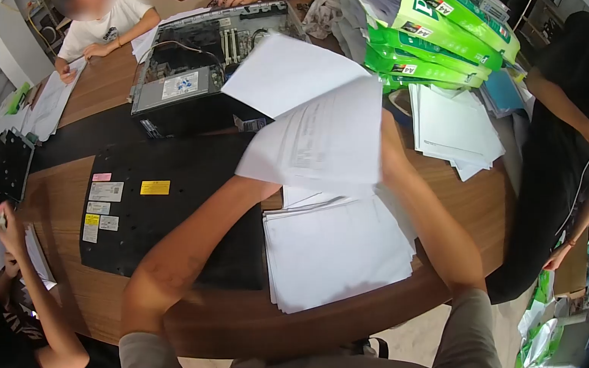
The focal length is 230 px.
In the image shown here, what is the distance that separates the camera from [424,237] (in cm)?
32.3

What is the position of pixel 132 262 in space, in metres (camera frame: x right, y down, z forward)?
(-0.272, 0.142, 0.311)

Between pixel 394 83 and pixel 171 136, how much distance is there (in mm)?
482

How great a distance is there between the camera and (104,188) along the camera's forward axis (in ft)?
1.13

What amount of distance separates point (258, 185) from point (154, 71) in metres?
0.41

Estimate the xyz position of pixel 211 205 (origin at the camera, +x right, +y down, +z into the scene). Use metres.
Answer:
(-0.108, 0.030, 0.292)

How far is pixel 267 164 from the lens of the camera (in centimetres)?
25.5

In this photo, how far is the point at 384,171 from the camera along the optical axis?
312 millimetres

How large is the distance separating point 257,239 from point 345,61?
315 mm

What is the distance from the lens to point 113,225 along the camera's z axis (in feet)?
1.05

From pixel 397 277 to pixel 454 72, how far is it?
1.524ft

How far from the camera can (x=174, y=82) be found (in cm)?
36.0

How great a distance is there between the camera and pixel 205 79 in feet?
1.18

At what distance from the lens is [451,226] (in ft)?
0.92

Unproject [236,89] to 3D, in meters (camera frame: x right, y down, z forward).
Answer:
(-0.091, -0.149, 0.341)

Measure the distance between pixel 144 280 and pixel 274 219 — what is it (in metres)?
0.22

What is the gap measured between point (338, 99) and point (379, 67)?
0.23m

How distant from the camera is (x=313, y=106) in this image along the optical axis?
0.913 feet
